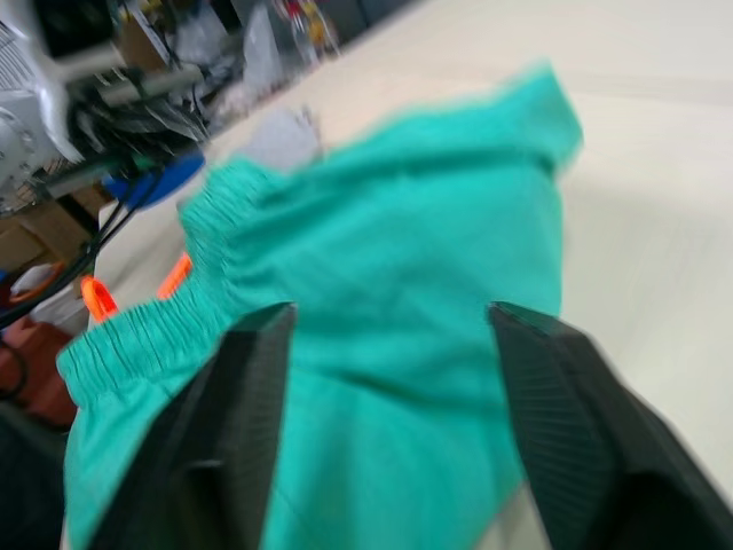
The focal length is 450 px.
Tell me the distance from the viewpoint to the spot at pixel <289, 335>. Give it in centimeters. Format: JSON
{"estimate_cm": 9.7}
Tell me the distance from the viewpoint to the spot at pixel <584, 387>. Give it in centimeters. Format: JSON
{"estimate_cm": 6.7}
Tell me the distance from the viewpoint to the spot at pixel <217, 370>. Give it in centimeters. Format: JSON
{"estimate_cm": 7.3}
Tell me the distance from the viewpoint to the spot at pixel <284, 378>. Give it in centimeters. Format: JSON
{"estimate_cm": 9.0}
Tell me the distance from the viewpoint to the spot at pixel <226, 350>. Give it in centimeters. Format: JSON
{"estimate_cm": 7.7}
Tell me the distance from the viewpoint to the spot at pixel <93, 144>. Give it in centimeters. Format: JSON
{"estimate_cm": 25.2}
